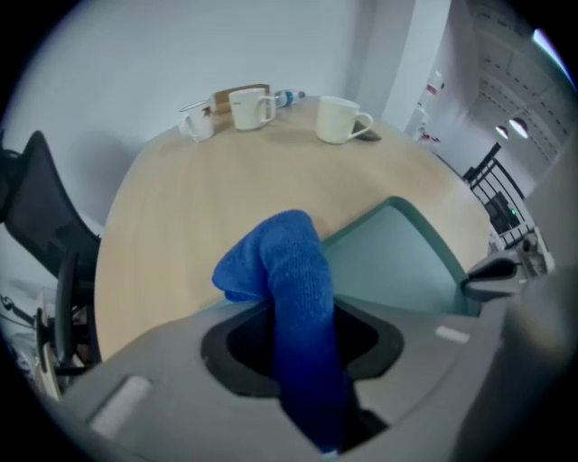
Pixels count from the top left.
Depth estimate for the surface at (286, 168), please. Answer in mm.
213 mm

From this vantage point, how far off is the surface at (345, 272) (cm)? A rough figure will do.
13 cm

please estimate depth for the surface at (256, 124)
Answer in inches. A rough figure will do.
11 in

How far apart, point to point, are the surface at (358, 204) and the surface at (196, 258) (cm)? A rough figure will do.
22 cm

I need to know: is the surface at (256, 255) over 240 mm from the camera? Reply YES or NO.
NO

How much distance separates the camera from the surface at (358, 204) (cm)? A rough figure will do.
18 cm

